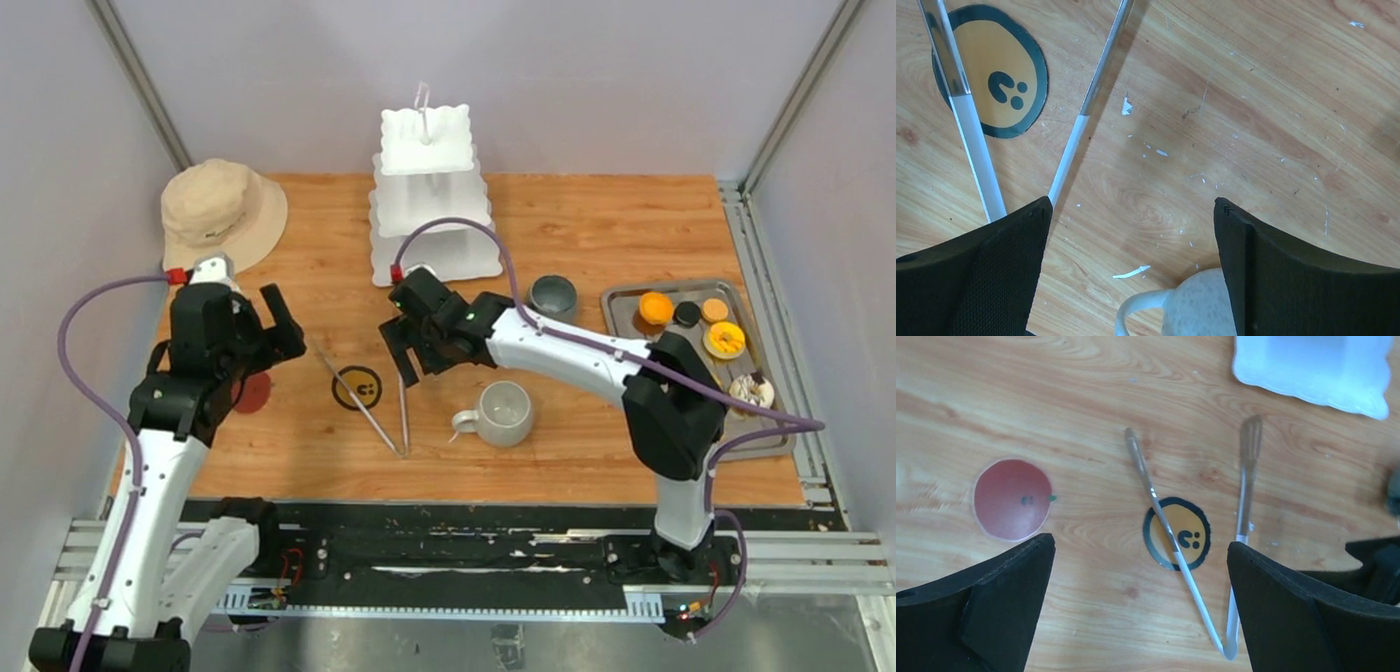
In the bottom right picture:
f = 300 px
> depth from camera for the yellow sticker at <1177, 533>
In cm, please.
around 36.3 centimetres
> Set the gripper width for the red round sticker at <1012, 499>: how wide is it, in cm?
around 7.8 centimetres
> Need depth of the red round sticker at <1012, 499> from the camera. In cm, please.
around 32.0 centimetres
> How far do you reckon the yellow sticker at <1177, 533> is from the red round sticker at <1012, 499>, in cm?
around 18.9 centimetres
